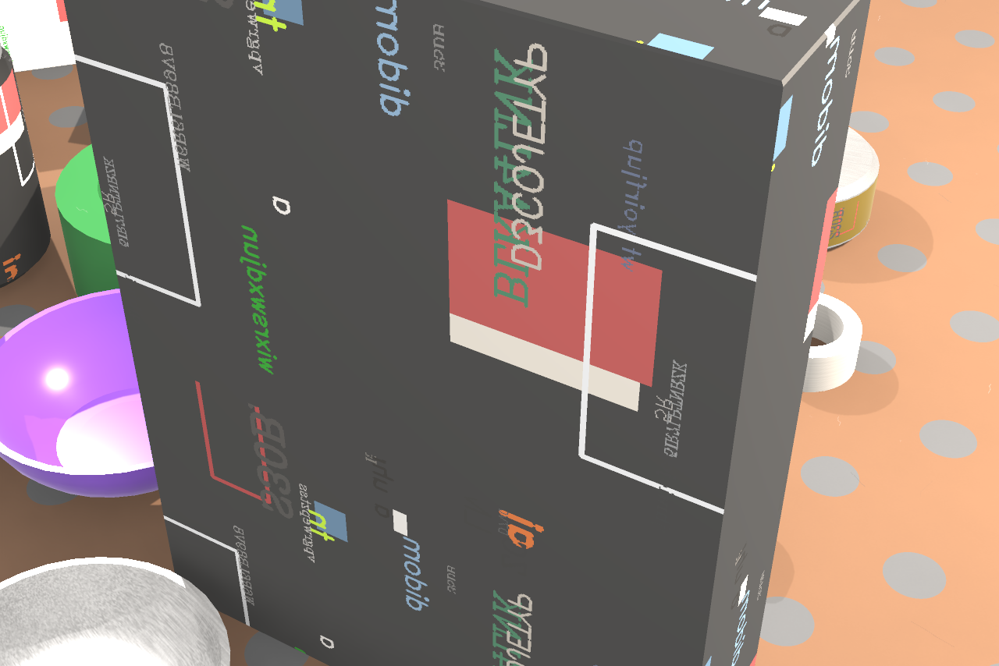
Q1. I want to know how far the spot at pixel (359,638) is from the camera. (Unit: millimetres)
A1. 501

Q2. I want to know how far the spot at pixel (339,364) is from the camera. (Unit: millimetres)
A2. 425

Q3. I want to know how far the spot at pixel (828,649) is from the camera. (Unit: millimetres)
A3. 529

Q4. I want to know how far the spot at pixel (709,426) is from the camera. (Unit: millimetres)
A4. 364

Q5. I want to know how far the spot at pixel (414,637) is from the camera. (Unit: millimetres)
A5. 483

Q6. I want to know how far the spot at pixel (979,13) is from the camera. (Unit: millimetres)
A6. 919

Q7. At what distance from the camera does the spot at pixel (288,292) appear (millimetres)?
A7. 419

Q8. Can you estimate how far the spot at pixel (339,364) is from the spot at pixel (288,292) (millimetres)?
A8. 25

